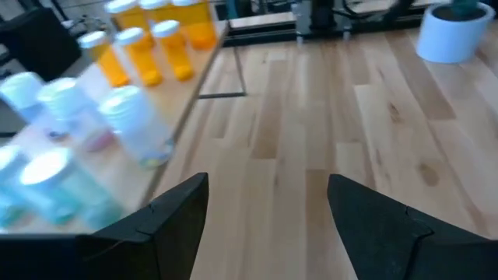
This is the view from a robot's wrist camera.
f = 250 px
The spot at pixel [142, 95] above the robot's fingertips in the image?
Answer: Yes.
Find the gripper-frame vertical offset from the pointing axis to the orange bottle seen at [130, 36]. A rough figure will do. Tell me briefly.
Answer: It's 7 centimetres up in the gripper's frame.
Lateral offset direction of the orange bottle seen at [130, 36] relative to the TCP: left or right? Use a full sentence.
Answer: The orange bottle seen at [130, 36] is positioned to the gripper's left.
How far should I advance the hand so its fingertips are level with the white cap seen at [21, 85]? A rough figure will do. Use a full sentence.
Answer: Measured along the approach axis, the fingertips are short of the white cap seen at [21, 85] by 13 centimetres.
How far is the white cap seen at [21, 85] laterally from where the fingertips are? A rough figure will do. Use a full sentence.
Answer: Centering the tool tip on the white cap seen at [21, 85] calls for a sideways translation of 22 centimetres to the left.
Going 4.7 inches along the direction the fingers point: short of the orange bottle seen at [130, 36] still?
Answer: yes
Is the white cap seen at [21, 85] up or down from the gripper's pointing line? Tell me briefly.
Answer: The gripper should go up.
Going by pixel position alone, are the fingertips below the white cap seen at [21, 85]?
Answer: Yes.
